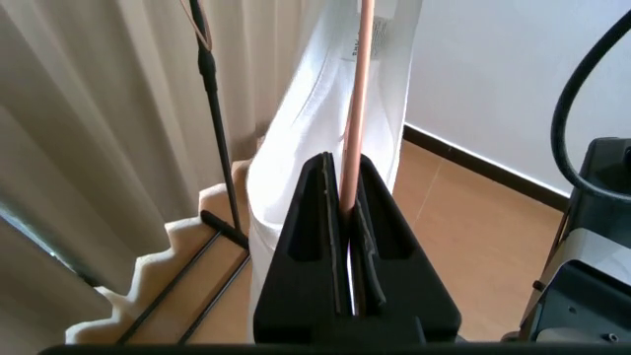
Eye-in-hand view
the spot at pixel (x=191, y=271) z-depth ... 1.2 meters
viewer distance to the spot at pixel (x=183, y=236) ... 1.3 meters
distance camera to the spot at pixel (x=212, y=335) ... 1.1 meters
